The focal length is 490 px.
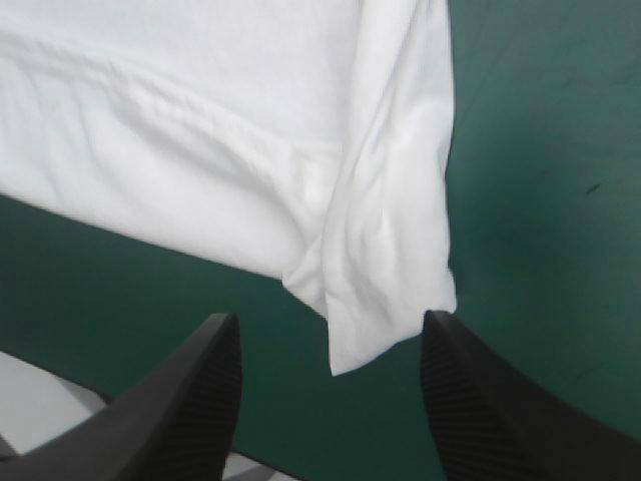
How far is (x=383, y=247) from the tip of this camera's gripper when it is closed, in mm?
92

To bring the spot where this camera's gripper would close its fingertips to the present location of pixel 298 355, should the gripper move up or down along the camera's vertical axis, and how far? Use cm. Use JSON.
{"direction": "down", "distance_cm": 4.1}

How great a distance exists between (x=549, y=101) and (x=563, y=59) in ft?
0.054

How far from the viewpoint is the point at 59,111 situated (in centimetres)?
29.6

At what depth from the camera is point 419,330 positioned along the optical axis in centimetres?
20.7

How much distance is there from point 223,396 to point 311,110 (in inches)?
6.21

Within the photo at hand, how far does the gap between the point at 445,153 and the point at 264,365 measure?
0.150 metres

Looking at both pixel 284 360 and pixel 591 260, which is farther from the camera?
pixel 284 360

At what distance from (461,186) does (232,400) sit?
0.147 m

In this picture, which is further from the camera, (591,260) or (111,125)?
(111,125)

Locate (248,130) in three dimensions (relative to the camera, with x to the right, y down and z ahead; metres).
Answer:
(-0.034, -0.042, 0.240)

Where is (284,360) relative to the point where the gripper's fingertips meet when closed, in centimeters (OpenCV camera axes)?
(-2.0, 4.5, 14.5)

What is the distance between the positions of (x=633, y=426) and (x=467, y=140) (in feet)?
0.460

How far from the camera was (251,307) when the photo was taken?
10.60 inches

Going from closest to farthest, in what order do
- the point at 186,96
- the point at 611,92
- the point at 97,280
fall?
the point at 611,92 < the point at 186,96 < the point at 97,280

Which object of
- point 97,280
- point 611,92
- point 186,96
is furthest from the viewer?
point 97,280

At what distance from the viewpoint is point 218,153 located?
0.822 ft

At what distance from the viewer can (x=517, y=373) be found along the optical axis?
0.290 feet

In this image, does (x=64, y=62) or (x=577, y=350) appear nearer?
(x=577, y=350)

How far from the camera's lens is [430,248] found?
0.204m

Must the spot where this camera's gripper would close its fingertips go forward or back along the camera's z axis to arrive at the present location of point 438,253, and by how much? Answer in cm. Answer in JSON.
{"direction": "forward", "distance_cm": 8.2}

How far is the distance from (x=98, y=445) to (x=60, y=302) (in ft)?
0.948

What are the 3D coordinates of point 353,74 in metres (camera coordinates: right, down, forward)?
(0.014, -0.058, 0.203)

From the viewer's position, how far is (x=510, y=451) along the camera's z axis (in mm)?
68

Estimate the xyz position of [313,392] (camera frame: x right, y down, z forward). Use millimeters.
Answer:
(-3, 93, 264)

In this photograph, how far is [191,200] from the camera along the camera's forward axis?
268mm

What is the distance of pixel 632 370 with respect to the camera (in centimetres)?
20.9
